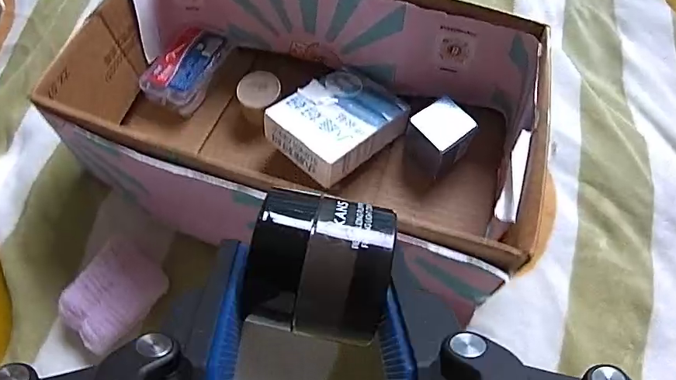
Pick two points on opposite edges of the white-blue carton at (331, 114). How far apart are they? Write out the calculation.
Actual size: about 7.0 cm
Opposite edges: (308, 84), (366, 160)
Apparent size = sqrt((366 - 308)^2 + (160 - 84)^2) = 96 px
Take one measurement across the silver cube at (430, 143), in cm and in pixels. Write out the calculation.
Actual size: about 4.9 cm
Opposite edges: (414, 162), (460, 108)
Apparent size = sqrt((460 - 414)^2 + (162 - 108)^2) = 71 px
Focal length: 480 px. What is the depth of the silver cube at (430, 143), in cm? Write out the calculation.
Depth = focal length * actual size / apparent size = 480 * 4.9 / 71 = 33.1 cm
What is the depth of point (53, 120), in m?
0.27
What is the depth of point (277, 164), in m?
0.34
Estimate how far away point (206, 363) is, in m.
0.07
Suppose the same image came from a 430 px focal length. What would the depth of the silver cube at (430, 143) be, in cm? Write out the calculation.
Depth = focal length * actual size / apparent size = 430 * 4.9 / 71 = 29.7 cm
